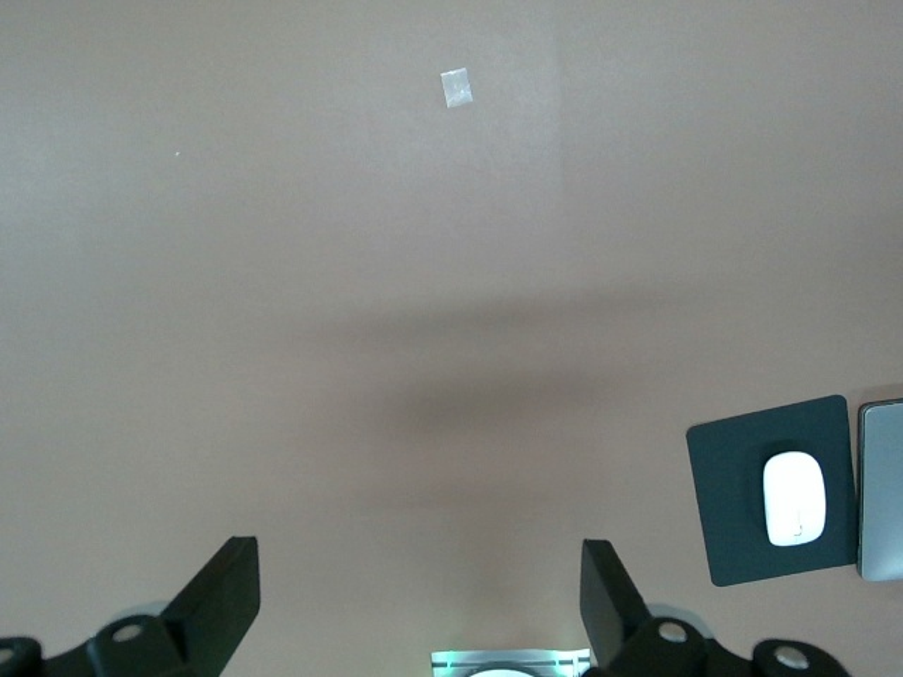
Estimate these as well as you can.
the white mouse at pixel <793, 498> depth estimate: 22.4 in.
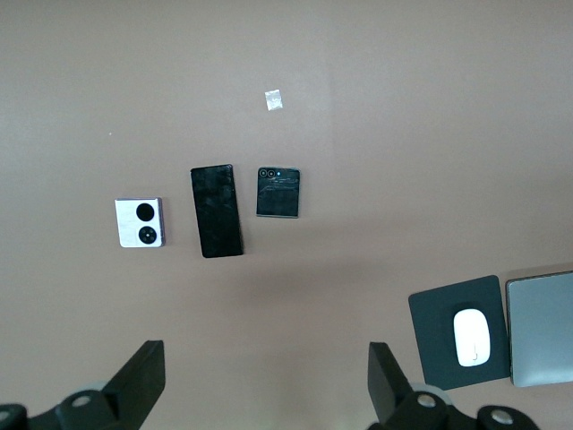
the white mouse at pixel <473, 337> depth estimate: 24.1 in.
